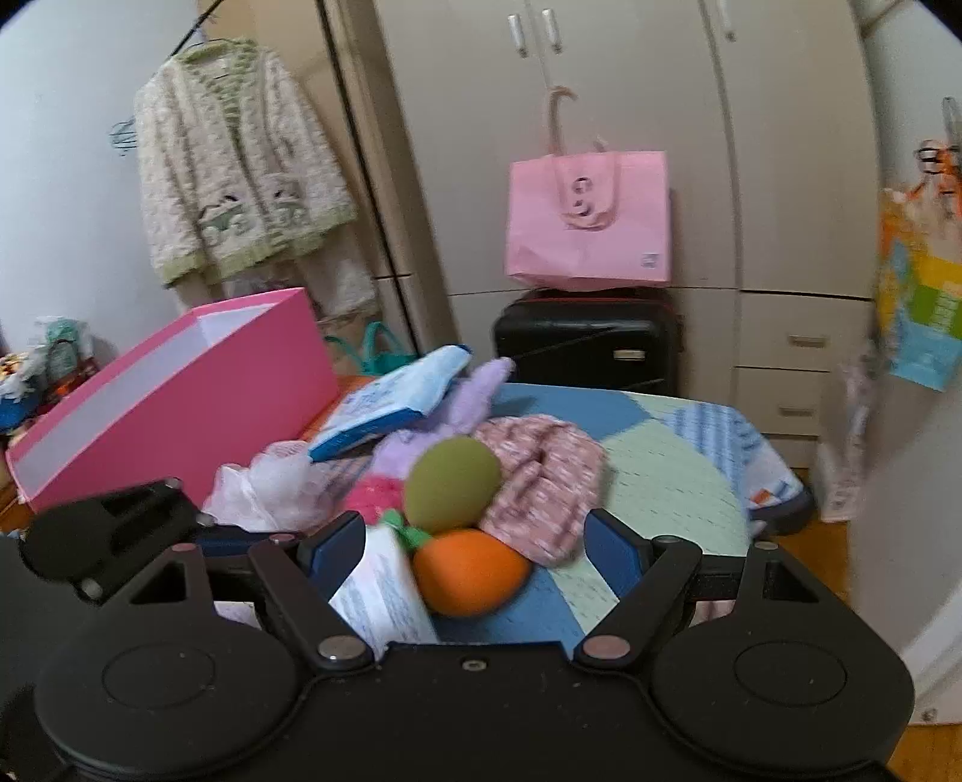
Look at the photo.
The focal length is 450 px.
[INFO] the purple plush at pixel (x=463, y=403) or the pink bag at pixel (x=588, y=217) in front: the purple plush
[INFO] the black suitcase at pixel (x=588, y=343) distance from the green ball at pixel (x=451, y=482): 64.8 cm
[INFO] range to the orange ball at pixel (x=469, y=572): 18.2 cm
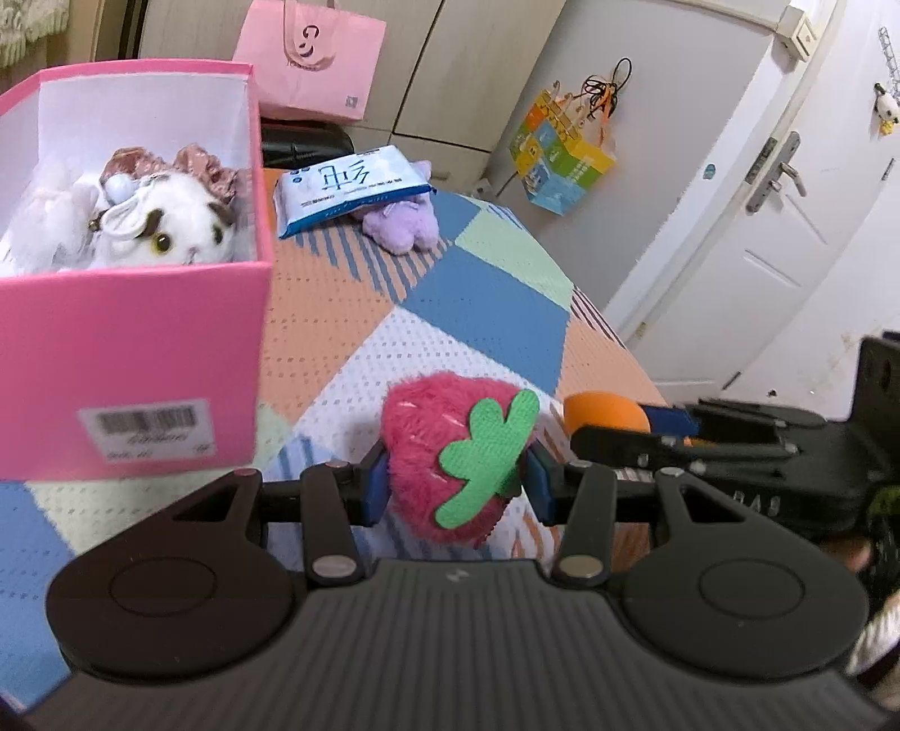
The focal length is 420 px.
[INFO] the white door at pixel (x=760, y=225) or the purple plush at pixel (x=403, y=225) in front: the purple plush
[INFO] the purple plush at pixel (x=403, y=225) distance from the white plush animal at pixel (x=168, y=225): 19.0 cm
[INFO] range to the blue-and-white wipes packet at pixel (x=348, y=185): 30.9 cm
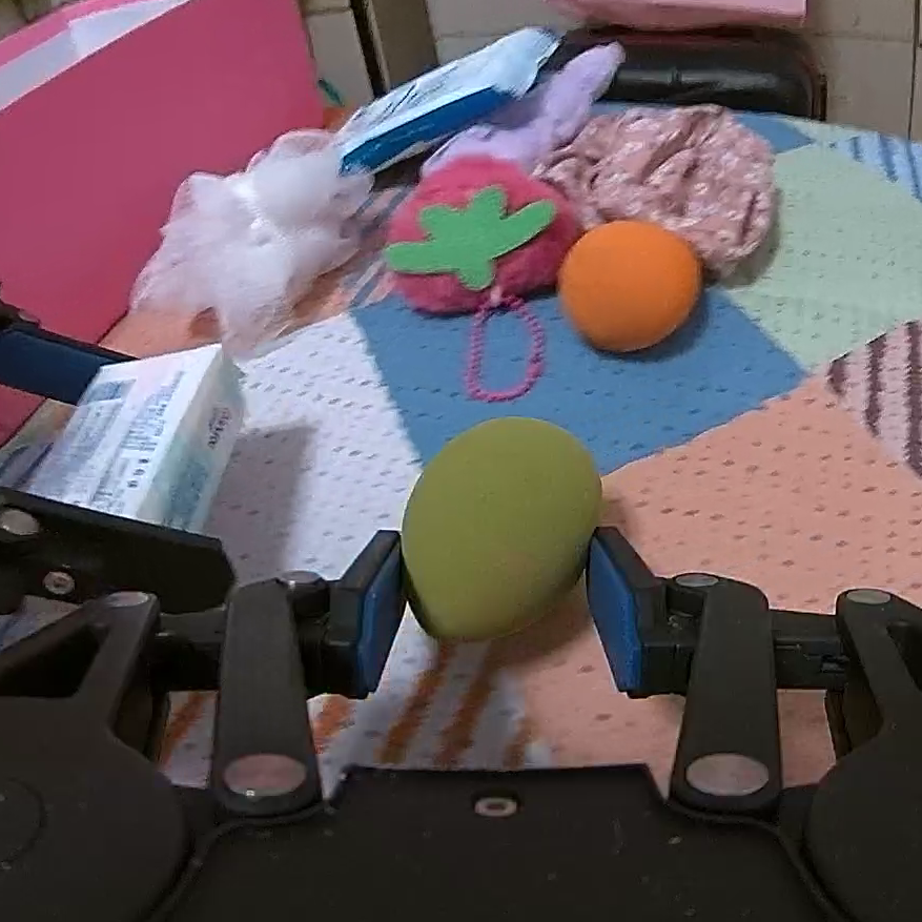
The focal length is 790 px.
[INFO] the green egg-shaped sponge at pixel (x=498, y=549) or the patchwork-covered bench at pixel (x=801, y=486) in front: the green egg-shaped sponge
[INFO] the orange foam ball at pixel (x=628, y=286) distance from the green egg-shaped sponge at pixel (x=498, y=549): 11.9 cm
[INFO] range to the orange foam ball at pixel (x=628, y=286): 23.3 cm
